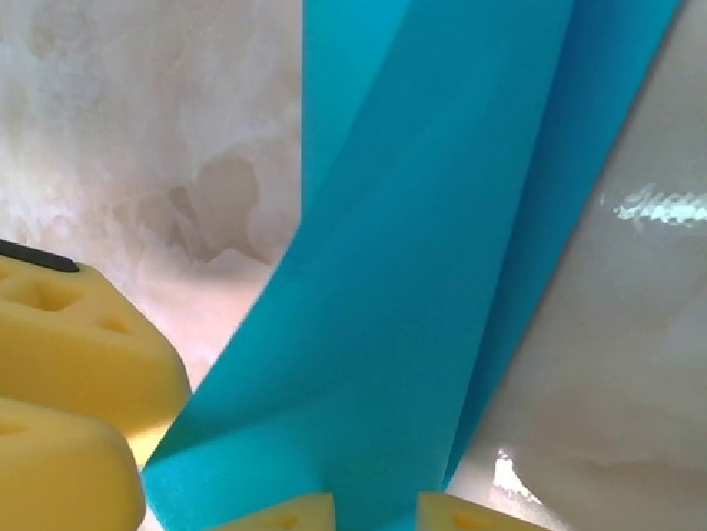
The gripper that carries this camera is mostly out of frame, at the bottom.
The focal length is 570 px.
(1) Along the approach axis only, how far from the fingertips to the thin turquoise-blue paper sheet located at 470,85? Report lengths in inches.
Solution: roughly 0.8 inches
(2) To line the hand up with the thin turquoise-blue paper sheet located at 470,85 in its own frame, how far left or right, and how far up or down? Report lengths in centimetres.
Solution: right 1.4 centimetres / up 6.6 centimetres
